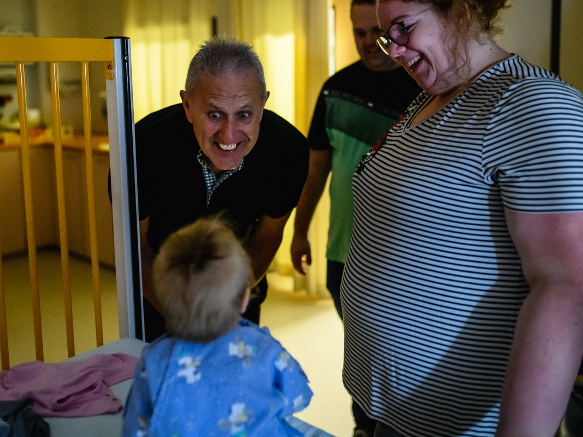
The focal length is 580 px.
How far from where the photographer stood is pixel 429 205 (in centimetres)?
93

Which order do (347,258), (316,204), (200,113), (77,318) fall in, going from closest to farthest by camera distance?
1. (347,258)
2. (200,113)
3. (316,204)
4. (77,318)

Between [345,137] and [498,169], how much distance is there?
126 cm

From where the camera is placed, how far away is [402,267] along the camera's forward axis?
3.26ft

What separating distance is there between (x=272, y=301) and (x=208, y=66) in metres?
2.50

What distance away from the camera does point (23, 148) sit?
1.41 m

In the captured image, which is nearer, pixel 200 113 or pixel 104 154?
pixel 200 113

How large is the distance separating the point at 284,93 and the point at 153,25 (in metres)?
1.28

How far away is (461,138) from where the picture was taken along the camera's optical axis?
2.96 ft

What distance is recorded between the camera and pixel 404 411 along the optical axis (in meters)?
1.03

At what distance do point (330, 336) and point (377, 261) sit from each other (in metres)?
2.23

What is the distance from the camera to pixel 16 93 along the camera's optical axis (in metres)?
5.02

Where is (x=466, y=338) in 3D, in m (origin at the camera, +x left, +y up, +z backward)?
(-0.28, -0.20, -0.95)

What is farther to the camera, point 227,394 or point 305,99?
point 305,99

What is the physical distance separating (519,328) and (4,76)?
4854 mm

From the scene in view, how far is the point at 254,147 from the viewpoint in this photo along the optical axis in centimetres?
157

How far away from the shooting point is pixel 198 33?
4.15 meters

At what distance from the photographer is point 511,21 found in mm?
2484

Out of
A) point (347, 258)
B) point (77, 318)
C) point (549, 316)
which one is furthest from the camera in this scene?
point (77, 318)

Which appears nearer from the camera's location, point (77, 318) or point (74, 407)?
point (74, 407)

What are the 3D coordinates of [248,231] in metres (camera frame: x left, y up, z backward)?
(0.12, -0.04, -1.64)

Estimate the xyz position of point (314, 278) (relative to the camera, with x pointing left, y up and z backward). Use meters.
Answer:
(-0.15, -0.38, -3.74)

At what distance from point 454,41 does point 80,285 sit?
3.67m
